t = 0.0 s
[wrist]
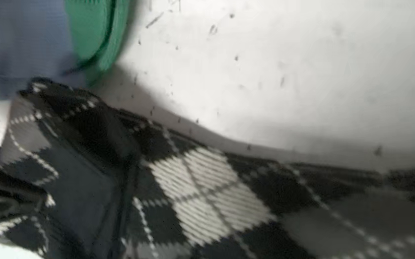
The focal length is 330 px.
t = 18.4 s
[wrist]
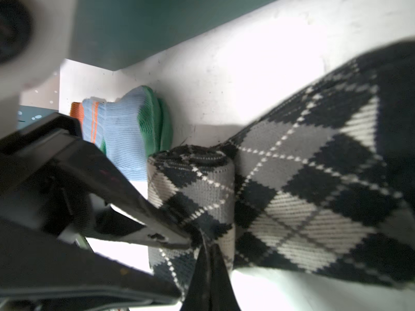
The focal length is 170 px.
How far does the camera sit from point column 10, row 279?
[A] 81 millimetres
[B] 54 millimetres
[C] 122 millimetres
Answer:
[B]
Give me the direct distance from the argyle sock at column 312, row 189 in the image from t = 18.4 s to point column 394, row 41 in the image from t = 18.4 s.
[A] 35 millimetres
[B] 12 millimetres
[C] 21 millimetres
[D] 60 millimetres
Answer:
[D]
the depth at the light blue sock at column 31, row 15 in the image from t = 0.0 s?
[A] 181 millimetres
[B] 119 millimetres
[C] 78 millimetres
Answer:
[A]
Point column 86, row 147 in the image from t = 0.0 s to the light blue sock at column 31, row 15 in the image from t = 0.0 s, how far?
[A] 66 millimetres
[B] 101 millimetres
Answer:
[B]
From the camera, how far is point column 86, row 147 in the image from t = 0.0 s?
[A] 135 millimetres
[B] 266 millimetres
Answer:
[A]
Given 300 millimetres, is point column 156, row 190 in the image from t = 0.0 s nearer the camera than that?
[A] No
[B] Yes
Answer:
[B]
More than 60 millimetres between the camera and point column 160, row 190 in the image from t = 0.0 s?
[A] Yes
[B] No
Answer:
[A]
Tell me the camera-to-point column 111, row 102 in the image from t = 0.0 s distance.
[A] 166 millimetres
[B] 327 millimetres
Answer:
[A]
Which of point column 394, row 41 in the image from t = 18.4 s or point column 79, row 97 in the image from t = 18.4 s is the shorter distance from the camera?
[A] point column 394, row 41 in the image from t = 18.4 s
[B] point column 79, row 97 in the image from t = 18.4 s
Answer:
[A]
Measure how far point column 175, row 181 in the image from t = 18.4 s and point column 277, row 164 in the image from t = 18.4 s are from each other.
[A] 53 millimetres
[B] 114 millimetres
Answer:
[A]
